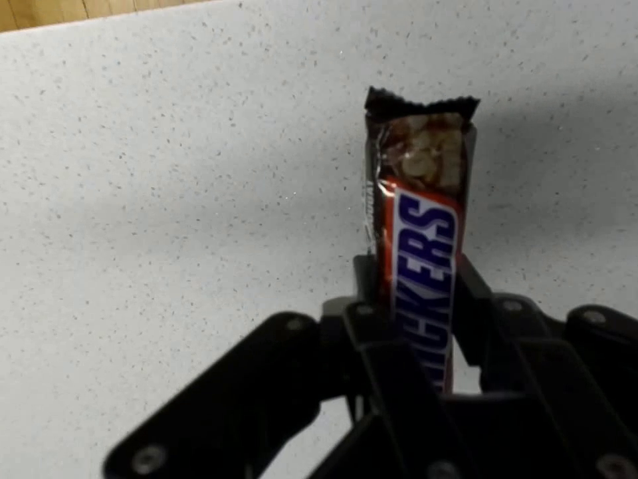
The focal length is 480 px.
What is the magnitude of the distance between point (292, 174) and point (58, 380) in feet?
0.964

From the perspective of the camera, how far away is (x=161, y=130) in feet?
1.124

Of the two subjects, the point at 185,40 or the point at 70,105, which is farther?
the point at 70,105

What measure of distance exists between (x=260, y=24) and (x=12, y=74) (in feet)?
0.577

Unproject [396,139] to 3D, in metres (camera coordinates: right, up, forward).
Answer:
(0.022, 0.028, 0.135)

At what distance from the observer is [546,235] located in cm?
35.6

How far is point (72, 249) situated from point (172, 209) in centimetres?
9.2

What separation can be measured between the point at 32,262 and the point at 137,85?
0.576 feet

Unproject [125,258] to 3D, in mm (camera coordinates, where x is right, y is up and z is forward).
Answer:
(-154, -15, 387)

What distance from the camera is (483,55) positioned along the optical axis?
309mm

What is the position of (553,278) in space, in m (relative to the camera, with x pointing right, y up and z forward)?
(0.180, -0.030, 0.370)

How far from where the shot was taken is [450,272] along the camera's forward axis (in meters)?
0.142

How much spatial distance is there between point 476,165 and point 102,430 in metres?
0.413

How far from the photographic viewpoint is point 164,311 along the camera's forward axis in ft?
1.331

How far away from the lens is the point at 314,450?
1.492 feet

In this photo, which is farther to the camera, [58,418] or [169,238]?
[58,418]

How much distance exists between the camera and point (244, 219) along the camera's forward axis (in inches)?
14.43

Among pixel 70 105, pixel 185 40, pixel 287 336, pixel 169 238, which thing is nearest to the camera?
pixel 287 336

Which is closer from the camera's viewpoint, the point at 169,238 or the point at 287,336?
the point at 287,336

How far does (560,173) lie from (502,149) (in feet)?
0.150

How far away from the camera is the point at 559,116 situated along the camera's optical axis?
1.055ft

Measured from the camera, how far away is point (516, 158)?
335mm

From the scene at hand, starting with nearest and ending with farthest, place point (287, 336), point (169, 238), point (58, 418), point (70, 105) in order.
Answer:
point (287, 336), point (70, 105), point (169, 238), point (58, 418)
